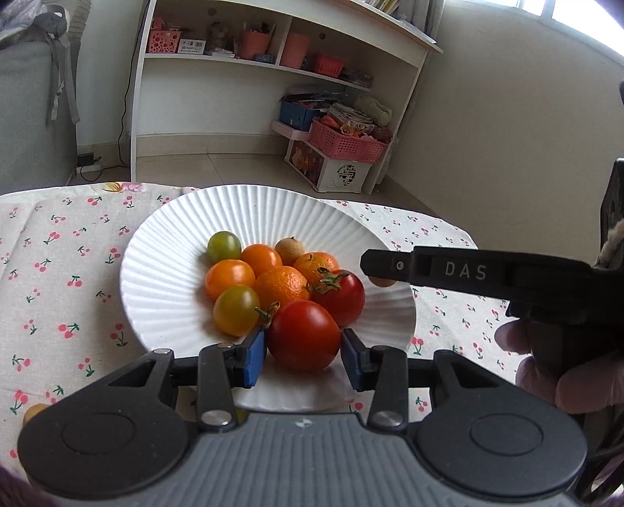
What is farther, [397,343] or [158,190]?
[158,190]

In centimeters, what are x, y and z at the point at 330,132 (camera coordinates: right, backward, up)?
(10.4, -99.1, 49.7)

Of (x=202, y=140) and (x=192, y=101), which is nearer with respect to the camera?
(x=192, y=101)

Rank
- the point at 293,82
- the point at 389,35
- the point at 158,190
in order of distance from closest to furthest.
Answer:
1. the point at 158,190
2. the point at 389,35
3. the point at 293,82

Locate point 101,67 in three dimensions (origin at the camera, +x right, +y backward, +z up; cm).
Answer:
(-71.0, -64.8, 70.1)

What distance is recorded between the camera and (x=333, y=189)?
1171mm

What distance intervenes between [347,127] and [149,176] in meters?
0.74

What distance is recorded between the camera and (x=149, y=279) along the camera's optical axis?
168 mm

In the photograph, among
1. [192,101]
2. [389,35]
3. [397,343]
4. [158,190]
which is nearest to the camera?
[397,343]

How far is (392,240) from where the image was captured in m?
0.34

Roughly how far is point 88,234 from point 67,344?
4.54 inches

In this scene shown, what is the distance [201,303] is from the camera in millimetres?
186

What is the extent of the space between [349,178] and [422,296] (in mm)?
977

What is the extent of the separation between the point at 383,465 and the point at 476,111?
3.818ft

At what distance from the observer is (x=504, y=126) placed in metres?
0.75

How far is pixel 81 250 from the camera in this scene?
19.7cm

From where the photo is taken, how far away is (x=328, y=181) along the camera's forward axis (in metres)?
1.14

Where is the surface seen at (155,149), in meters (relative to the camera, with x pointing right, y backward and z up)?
(-0.614, -1.025, 0.487)

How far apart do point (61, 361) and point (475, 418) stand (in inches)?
8.36

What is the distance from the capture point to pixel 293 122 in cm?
113.4

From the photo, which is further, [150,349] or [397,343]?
[397,343]

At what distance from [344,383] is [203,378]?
0.304 ft

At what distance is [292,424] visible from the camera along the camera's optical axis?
0.194 ft
